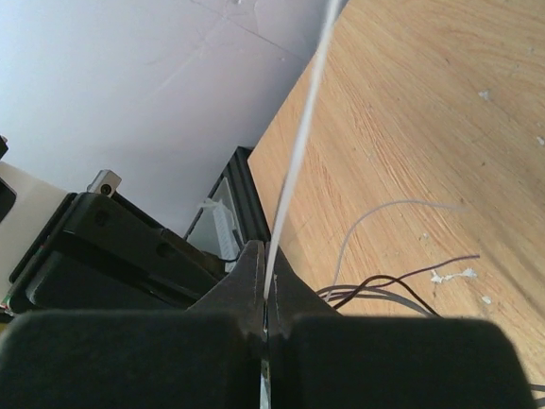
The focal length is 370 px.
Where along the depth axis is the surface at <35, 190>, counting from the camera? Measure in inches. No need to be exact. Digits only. 7
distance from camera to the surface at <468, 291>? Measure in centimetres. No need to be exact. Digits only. 29
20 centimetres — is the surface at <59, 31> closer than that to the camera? Nope
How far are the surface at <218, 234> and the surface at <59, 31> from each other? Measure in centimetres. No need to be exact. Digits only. 40
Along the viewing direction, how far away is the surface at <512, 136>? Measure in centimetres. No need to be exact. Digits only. 28
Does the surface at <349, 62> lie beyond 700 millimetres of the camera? Nope
